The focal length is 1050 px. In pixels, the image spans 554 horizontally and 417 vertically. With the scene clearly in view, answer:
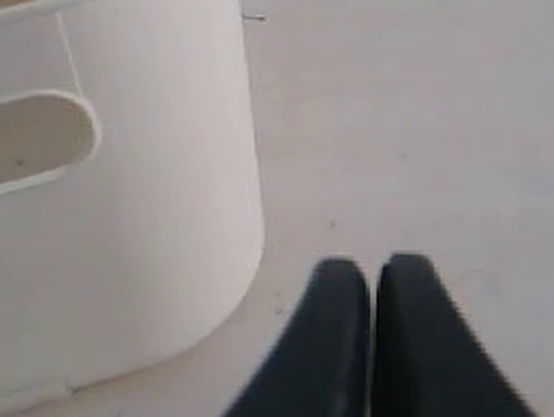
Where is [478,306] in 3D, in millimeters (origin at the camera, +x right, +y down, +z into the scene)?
(64, 31, 341)

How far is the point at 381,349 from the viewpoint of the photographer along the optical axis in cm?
9.9

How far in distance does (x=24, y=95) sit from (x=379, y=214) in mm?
162

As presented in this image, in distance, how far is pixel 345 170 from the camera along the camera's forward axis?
39.4 cm

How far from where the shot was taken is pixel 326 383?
91 millimetres

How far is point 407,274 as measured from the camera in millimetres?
115

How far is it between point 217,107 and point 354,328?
0.614ft

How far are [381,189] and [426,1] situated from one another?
0.123 m

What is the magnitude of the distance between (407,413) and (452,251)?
10.84 inches

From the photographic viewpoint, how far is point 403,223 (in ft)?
1.216

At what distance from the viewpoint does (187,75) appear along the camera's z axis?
0.265 meters

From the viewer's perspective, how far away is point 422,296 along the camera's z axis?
107mm

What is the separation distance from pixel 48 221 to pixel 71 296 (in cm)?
3.2

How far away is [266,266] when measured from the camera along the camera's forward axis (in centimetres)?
36.6

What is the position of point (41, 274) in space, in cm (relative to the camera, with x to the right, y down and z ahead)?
(-6.3, 1.7, 29.8)

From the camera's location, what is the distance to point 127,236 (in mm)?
295

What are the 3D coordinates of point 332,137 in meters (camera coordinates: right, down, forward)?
(0.021, -0.027, 0.407)
